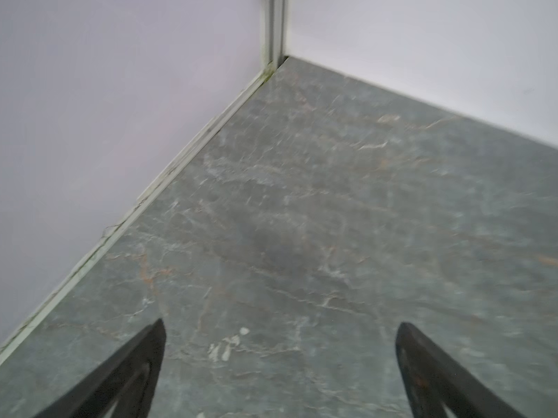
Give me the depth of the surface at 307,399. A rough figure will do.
The depth is 19 centimetres.

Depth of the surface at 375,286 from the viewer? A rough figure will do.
Estimated at 24 centimetres.

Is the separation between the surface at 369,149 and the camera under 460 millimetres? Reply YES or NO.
YES

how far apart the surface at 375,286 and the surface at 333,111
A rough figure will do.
25 centimetres or so.

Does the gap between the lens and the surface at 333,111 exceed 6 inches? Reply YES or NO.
YES

